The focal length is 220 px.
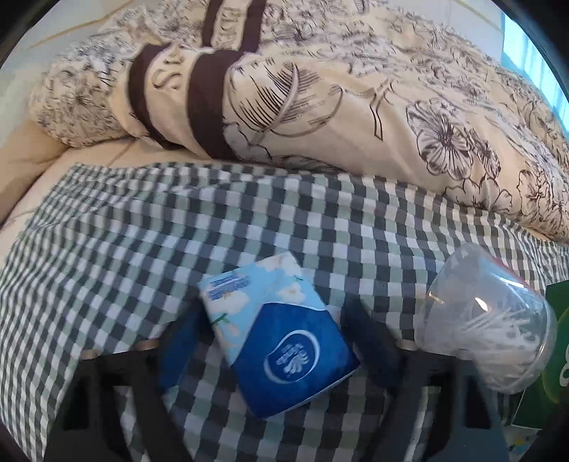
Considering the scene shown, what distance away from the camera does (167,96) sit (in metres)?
0.15

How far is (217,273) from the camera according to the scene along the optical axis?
126 mm

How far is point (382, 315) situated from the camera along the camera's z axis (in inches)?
4.27

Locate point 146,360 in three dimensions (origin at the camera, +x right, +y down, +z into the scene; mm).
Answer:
(-47, 42, 61)

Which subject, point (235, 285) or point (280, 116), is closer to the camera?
point (235, 285)

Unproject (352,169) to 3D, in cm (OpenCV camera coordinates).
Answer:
(5.8, -5.6, 15.1)

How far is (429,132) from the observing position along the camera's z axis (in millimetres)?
124

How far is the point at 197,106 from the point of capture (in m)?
0.15

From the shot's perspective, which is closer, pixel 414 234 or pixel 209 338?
pixel 209 338

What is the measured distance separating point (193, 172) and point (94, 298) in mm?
129

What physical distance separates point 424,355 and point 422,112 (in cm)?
17.7

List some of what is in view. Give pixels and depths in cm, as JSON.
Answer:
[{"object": "checked cloth", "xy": [142, 249], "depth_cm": 13.5}, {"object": "flowered duvet", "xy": [356, 89], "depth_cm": 13.2}]

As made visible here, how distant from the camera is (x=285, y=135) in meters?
0.15

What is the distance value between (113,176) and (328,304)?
9.45 inches

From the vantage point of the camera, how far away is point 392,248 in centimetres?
13.2

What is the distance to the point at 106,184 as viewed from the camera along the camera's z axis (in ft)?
0.57

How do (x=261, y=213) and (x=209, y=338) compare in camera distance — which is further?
(x=261, y=213)
